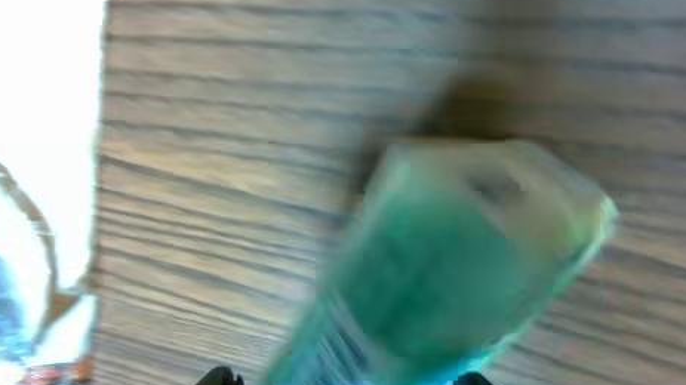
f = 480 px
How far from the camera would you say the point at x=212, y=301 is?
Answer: 14.9 cm
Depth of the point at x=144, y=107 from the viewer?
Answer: 13.0 cm
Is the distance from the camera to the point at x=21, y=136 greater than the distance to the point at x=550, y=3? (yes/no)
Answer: yes
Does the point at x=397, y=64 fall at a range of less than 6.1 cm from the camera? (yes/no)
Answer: no
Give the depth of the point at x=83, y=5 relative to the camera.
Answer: 12.1 cm
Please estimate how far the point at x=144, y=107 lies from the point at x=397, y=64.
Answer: 6.8 cm
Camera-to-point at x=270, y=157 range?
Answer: 12.6 cm
